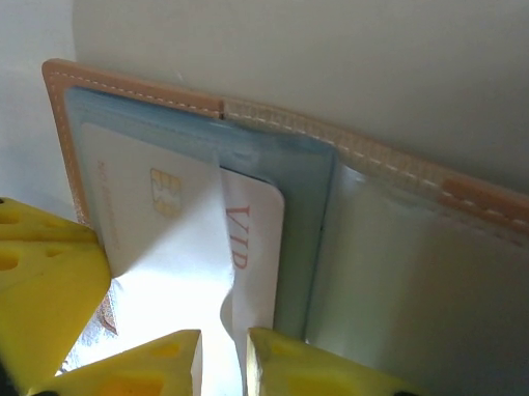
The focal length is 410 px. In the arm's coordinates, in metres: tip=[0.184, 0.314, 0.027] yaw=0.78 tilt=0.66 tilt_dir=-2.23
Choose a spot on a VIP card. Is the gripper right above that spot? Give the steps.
VIP card: pixel (253, 250)
Where the gripper would land: (241, 332)
Gap right in the image ≈ 0.002 m
Gap up in the image ≈ 0.025 m
Image right, in the arm's axes = (cos(yaw), sin(yaw)) = (cos(0.78), sin(0.78)) = (0.711, 0.703)
Image up, in the arm's axes = (-sin(yaw), cos(yaw)) = (-0.703, 0.711)
Move = gap right × image right + gap up × image up = 0.002 × (0.711, 0.703) + 0.025 × (-0.703, 0.711) = (-0.016, 0.019) m
Goal = tip + move = (0.184, 0.314) + (-0.016, 0.019) = (0.168, 0.333) m
Length of the move = √((-0.016)² + 0.019²) = 0.025 m
Lined up (within 0.02 m)? 0.025 ≥ 0.02, so no
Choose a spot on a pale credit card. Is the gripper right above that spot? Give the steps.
Pale credit card: pixel (149, 250)
Where the gripper would land: (241, 332)
Gap right in the image ≈ -0.030 m
Gap up in the image ≈ 0.010 m
Image right, in the arm's axes = (cos(yaw), sin(yaw)) = (cos(0.78), sin(0.78)) = (0.711, 0.703)
Image up, in the arm's axes = (-sin(yaw), cos(yaw)) = (-0.703, 0.711)
Move = gap right × image right + gap up × image up = -0.030 × (0.711, 0.703) + 0.010 × (-0.703, 0.711) = (-0.028, -0.014) m
Goal = tip + move = (0.184, 0.314) + (-0.028, -0.014) = (0.156, 0.300) m
Length of the move = √((-0.028)² + (-0.014)²) = 0.031 m
Lined up (within 0.02 m)? 0.031 ≥ 0.02, so no
